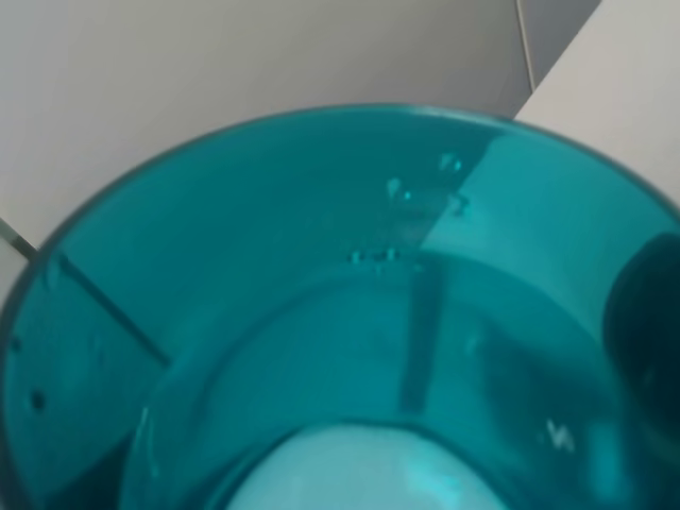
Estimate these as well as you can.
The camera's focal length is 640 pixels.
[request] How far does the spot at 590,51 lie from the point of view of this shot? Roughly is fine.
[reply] 45 cm
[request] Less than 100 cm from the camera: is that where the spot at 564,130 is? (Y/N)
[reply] Y
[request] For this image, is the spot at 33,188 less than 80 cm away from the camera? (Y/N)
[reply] Y
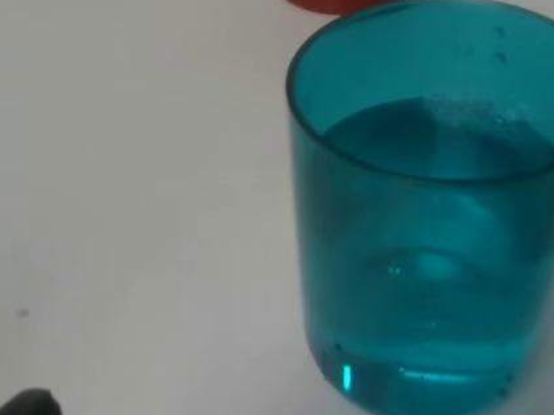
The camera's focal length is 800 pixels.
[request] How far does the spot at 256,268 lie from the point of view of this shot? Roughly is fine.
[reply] 28 cm
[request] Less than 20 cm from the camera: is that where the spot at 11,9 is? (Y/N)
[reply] N
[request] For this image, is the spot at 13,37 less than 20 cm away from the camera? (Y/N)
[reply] N
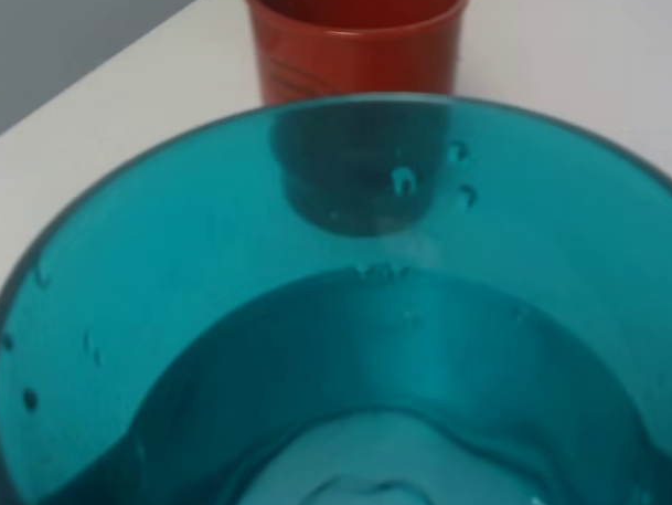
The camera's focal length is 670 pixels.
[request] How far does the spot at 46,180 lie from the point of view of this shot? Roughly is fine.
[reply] 32 cm
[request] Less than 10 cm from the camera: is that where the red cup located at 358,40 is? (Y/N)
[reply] N
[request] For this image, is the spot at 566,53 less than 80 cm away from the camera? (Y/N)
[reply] Y
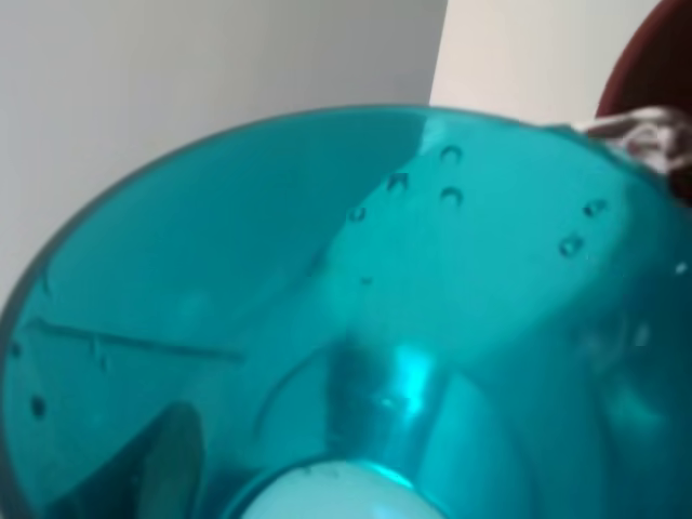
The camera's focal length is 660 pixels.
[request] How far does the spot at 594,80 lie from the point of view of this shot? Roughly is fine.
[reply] 28 cm
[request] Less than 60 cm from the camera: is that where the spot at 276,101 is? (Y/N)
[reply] Y
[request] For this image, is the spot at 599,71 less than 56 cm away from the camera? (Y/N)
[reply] Y
